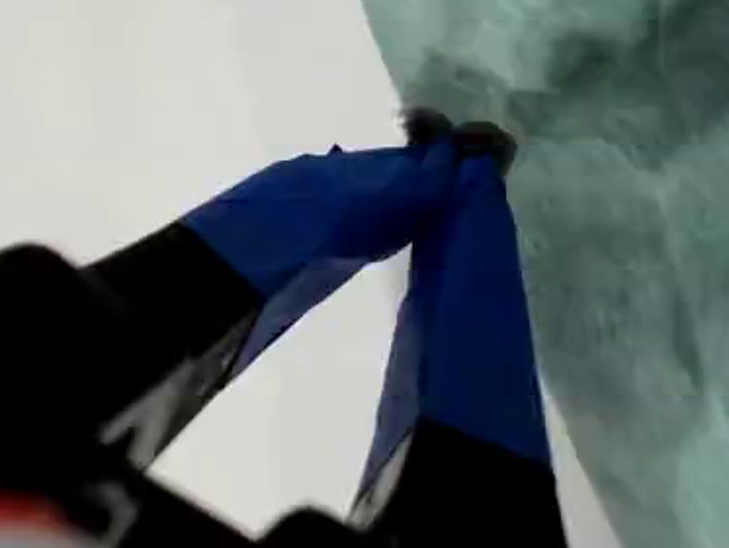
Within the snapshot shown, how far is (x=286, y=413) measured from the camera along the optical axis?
24.4 centimetres

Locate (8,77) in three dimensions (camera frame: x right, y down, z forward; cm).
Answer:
(-10.1, -5.6, 28.0)

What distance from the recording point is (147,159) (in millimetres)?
254

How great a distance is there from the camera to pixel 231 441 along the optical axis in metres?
0.26

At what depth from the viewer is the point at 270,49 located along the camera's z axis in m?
0.23

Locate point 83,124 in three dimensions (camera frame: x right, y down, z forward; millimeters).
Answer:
(-76, -41, 266)

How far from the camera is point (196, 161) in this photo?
0.24 metres

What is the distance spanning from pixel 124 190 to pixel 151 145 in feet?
0.05

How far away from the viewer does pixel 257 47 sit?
23.1 centimetres

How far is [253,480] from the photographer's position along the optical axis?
0.26 m

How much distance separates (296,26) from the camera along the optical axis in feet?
0.74

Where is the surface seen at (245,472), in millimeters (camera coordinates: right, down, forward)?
(-31, 51, 256)

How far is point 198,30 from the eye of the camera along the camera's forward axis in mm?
240
